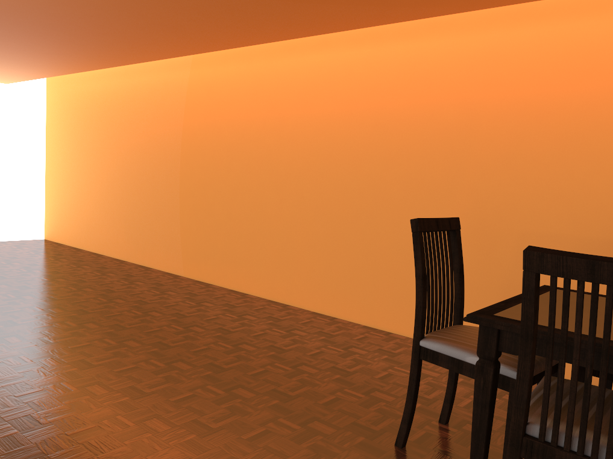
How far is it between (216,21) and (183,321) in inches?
68.2

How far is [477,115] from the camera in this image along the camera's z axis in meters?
2.87

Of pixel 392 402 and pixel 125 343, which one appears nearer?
pixel 392 402

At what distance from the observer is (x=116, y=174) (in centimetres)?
522

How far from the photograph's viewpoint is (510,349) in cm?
141

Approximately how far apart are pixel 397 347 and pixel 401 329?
26 cm

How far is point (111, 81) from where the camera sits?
5213 millimetres

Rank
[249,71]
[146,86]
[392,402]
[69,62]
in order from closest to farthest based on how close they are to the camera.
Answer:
[392,402] → [249,71] → [69,62] → [146,86]

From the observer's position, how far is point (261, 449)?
70.5 inches

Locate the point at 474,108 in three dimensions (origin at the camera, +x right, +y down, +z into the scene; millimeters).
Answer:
(904, -652, 2884)

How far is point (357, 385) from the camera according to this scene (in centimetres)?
239

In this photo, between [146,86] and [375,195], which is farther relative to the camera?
[146,86]

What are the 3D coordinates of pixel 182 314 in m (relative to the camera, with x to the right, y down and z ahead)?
(-0.79, 0.54, 3.38)

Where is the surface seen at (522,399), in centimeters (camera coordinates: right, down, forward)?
(48, 37, 118)

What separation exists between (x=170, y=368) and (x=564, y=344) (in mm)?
1830

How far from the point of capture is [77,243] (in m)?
5.76

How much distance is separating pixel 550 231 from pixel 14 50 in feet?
12.7

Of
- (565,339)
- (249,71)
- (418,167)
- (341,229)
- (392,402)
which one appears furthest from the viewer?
(249,71)

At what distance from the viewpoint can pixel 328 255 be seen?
3.56 meters

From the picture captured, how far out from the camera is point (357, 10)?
99.7 inches

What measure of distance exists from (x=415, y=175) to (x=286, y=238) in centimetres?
110

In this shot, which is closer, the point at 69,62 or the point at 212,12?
the point at 212,12

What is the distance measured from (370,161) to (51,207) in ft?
14.3
